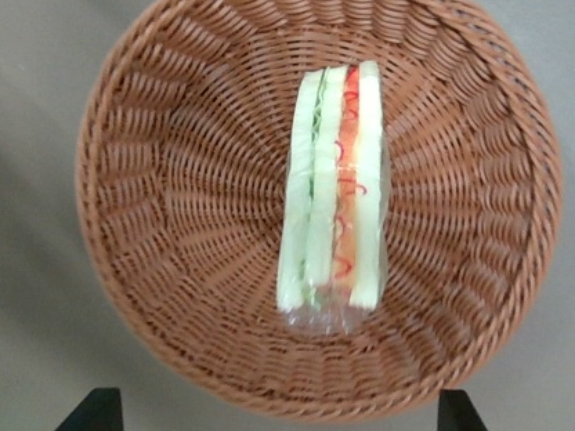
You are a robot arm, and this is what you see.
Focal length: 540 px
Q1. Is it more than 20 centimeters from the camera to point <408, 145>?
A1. yep

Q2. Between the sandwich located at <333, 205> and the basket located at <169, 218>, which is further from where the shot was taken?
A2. It would be the basket.

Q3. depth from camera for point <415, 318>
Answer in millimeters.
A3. 367 millimeters.

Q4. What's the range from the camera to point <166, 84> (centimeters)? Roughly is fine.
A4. 35 centimeters or so.

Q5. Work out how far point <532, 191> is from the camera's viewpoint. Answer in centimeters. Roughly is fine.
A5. The camera is 30 centimeters from point <532, 191>.

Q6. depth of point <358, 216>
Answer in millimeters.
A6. Around 268 millimeters.

